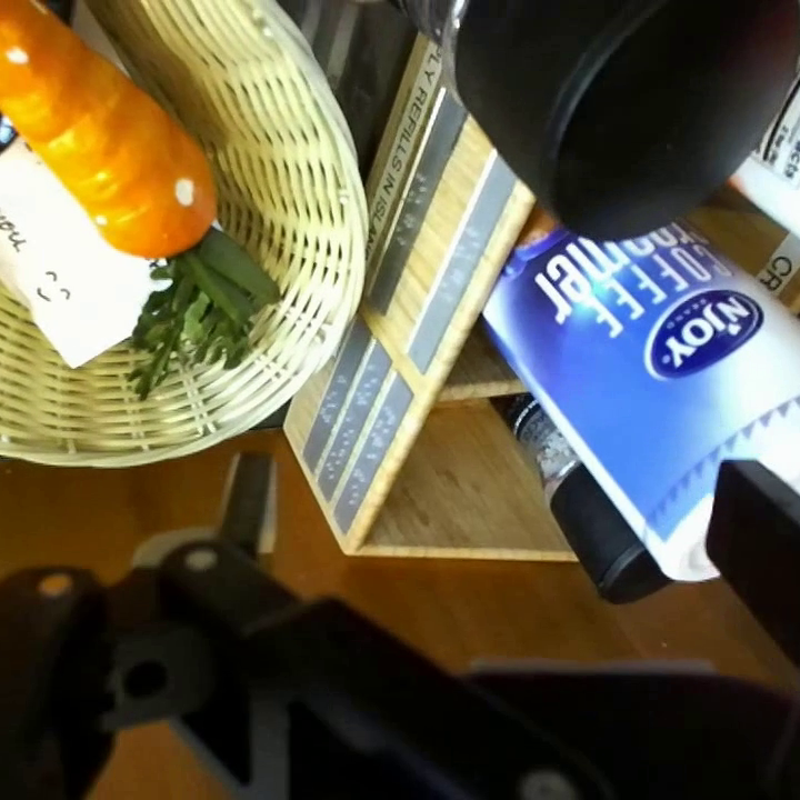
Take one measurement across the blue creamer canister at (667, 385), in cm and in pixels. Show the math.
True size ≈ 7.1 cm
Opposite edges: (577, 451), (780, 305)
Size in the image = √((780 - 577)² + (451 - 305)²) = 250 px
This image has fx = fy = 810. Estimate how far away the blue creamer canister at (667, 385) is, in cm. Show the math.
Distance = focal length · true size / size in the image = 810 · 7.1 / 250 = 23.0 cm
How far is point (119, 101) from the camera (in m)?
0.219
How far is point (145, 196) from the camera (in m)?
0.233
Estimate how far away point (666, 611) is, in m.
0.398
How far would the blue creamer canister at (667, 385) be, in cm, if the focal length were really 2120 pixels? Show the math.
Distance = focal length · true size / size in the image = 2120 · 7.1 / 250 = 60.2 cm
